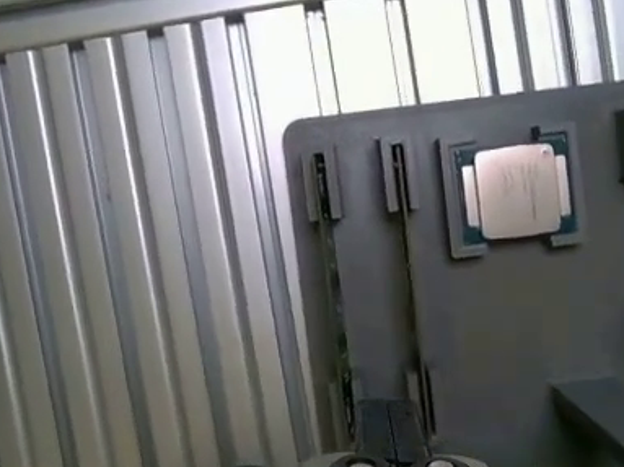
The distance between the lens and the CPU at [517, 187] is 29 cm.
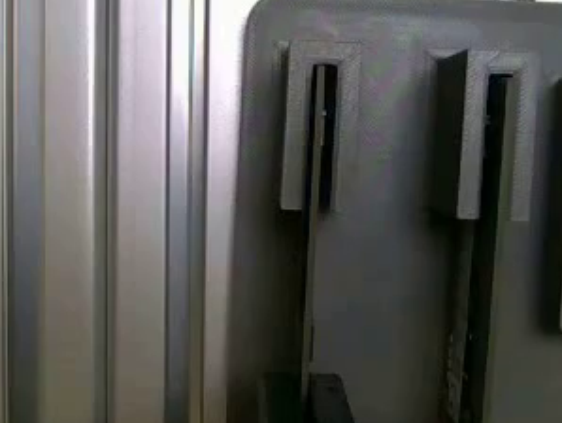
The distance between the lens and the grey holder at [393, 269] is 18 cm.
